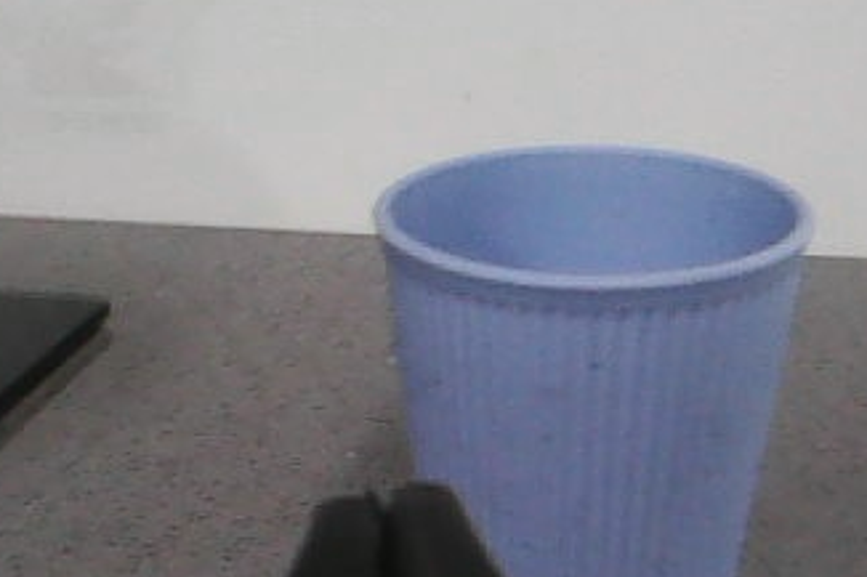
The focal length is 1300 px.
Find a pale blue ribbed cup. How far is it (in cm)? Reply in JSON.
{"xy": [589, 293], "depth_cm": 21.2}
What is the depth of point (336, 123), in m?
0.552
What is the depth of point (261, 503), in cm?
35.6
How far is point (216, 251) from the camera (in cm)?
54.4
